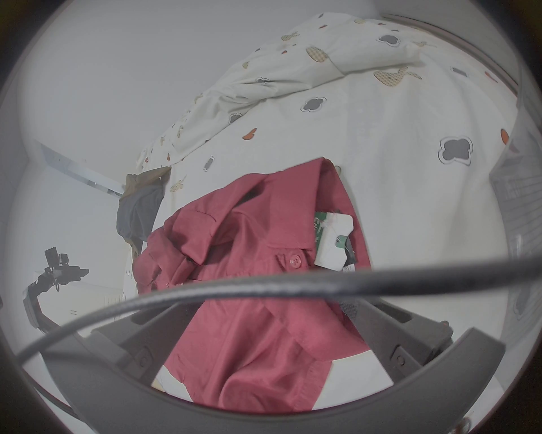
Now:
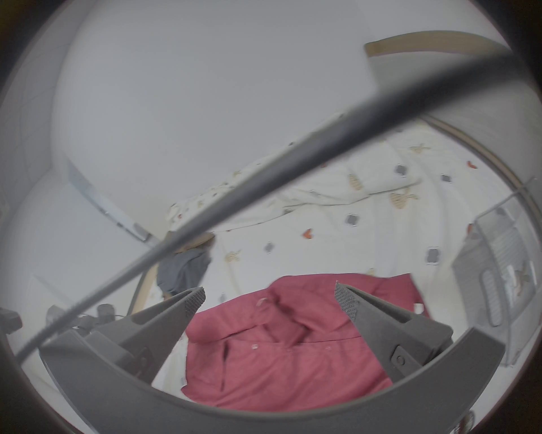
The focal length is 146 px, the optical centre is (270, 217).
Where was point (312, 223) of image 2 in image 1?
[260, 121]
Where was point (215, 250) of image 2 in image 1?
[168, 184]
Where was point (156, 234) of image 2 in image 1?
hidden
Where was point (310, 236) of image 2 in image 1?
[253, 135]
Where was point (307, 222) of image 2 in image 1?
[255, 121]
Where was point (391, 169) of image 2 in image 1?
[375, 38]
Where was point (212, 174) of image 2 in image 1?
[173, 106]
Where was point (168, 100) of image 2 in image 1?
out of view
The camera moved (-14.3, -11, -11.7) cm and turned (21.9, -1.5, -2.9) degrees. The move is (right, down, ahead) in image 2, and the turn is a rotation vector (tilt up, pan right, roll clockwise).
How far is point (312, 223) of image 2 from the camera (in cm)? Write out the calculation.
Match in image 1: (260, 121)
Lens distortion: too large to triangulate
Estimated depth: about 46.2 cm
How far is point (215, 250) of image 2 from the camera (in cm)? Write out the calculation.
Match in image 1: (168, 184)
Lens distortion: too large to triangulate
Estimated depth: about 67.9 cm
